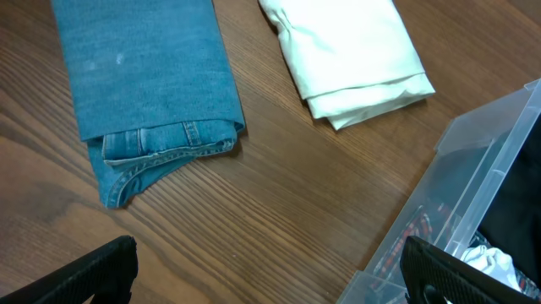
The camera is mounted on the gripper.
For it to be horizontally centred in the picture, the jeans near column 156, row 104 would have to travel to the right.
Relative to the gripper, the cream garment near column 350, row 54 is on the right.
